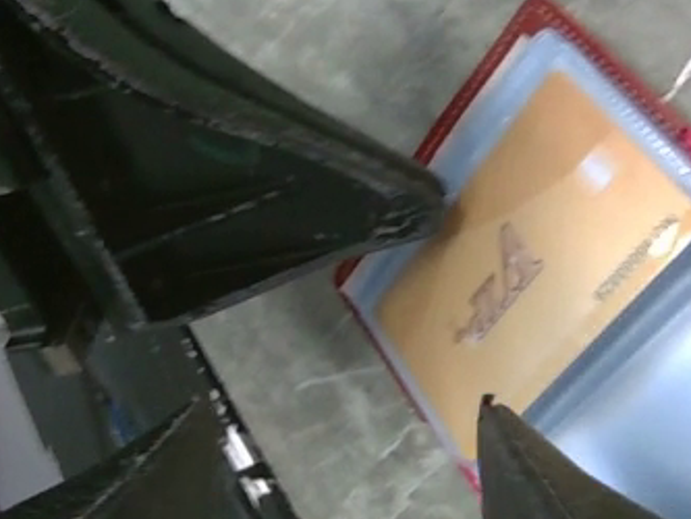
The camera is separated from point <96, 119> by 0.185 m.
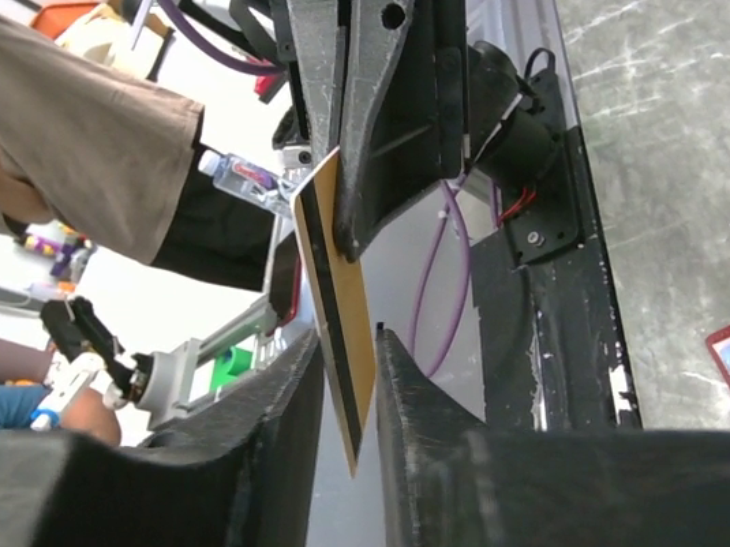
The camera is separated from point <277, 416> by 0.089 m.
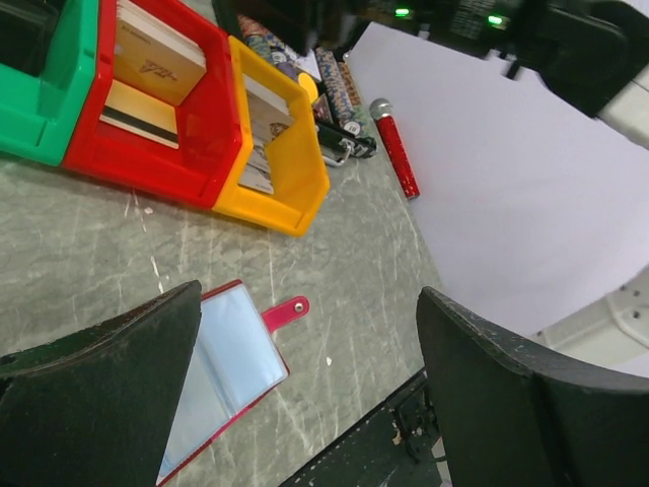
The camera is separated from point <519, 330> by 0.751 m.
